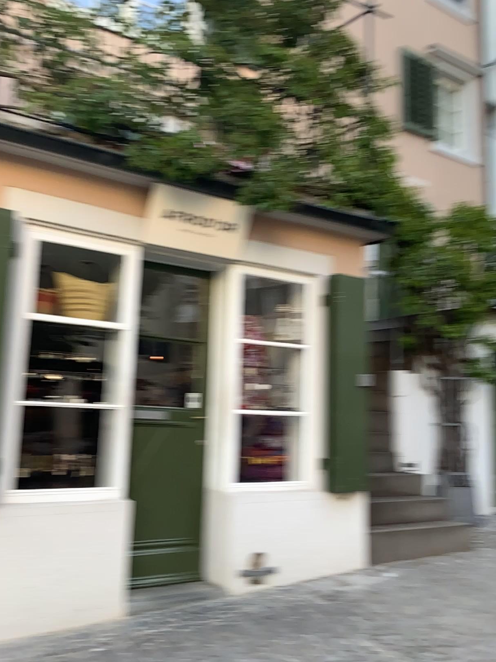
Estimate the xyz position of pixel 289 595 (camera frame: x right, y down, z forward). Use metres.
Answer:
(0.27, 1.75, 4.32)

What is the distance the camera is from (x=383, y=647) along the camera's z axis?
3.55 meters

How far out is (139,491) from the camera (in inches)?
178

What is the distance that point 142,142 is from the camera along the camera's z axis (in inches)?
160

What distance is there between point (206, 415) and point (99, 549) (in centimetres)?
121

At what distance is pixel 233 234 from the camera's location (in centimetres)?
467

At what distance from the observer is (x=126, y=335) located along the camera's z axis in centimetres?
429

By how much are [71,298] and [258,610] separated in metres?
2.27

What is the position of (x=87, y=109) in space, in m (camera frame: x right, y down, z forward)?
(-0.95, -1.31, 3.86)

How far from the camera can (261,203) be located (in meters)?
4.52

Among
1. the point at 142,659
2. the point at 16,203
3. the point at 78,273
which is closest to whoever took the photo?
the point at 142,659

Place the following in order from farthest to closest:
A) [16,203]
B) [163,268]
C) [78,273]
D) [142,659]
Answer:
[163,268], [78,273], [16,203], [142,659]

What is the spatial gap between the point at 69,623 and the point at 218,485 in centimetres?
129

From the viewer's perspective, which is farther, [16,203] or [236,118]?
[236,118]

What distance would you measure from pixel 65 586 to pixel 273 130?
3.17 meters

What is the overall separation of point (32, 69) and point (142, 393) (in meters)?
2.19

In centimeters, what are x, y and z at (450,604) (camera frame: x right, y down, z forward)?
(133, 178, 423)

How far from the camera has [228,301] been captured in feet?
15.6

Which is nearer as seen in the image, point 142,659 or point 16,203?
point 142,659

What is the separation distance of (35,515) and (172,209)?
6.93 ft

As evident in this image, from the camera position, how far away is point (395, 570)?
4.91 metres

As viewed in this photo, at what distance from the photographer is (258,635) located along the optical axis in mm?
3667
